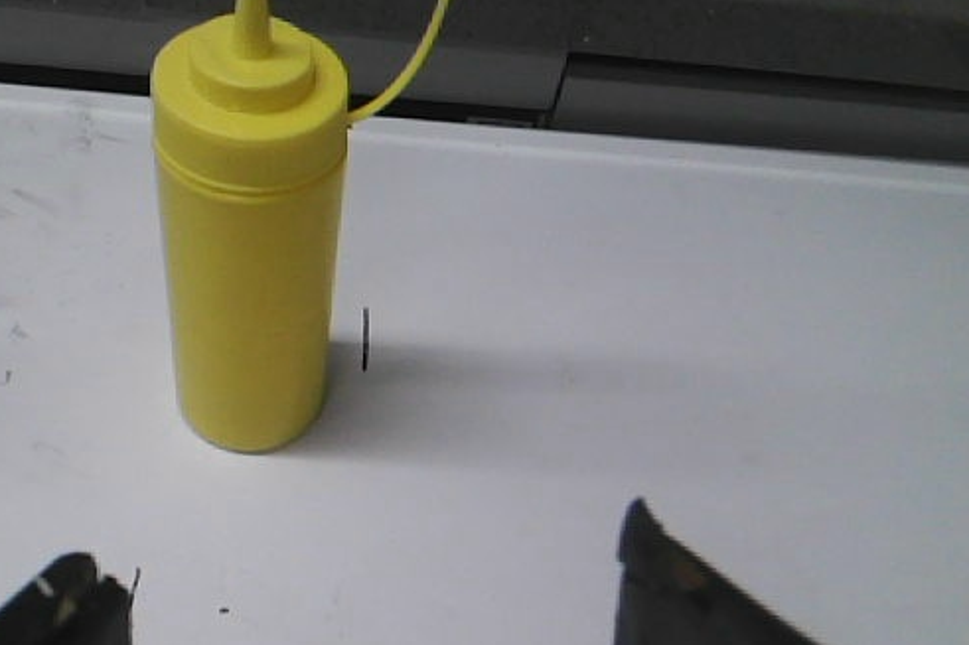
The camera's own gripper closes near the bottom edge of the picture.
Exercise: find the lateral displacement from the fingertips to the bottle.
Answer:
Left by 1.3 in.
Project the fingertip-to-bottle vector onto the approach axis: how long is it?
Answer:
7.4 in.
